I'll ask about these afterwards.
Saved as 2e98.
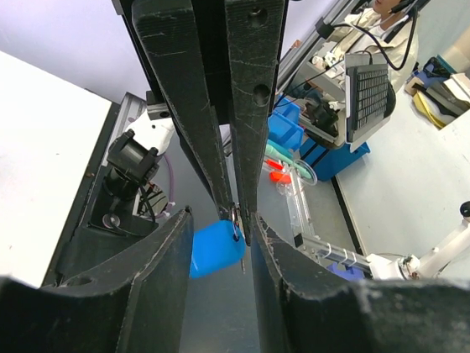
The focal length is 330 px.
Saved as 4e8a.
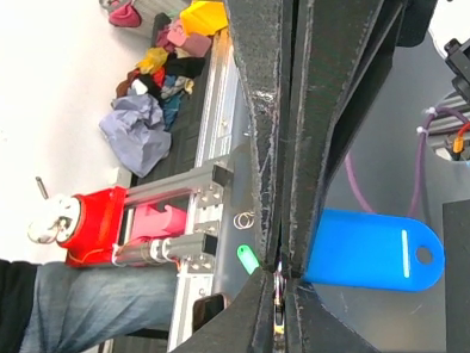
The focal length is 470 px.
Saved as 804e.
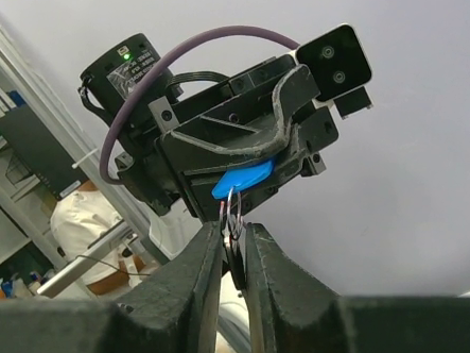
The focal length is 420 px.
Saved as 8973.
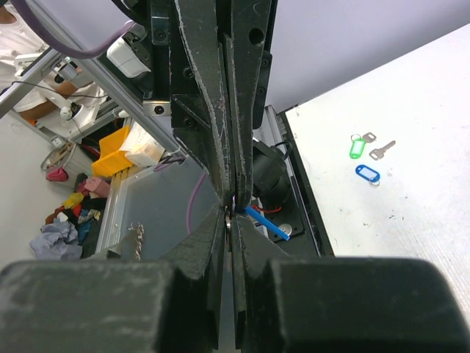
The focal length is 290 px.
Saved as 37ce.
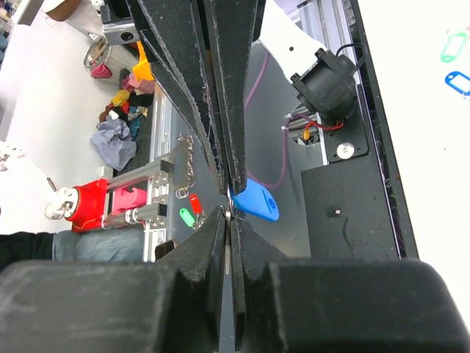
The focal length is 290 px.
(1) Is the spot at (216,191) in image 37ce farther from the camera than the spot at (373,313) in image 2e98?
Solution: yes
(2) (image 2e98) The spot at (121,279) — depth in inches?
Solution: 2.9 inches
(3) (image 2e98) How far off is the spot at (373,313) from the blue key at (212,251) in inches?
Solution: 5.1 inches
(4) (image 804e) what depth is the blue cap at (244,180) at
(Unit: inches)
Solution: 6.5 inches
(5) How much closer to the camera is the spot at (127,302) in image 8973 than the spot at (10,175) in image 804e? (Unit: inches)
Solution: 113.0 inches
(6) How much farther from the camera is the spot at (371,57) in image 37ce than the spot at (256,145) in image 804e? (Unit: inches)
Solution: 13.5 inches
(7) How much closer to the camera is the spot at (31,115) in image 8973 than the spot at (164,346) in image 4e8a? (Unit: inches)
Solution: 30.5 inches
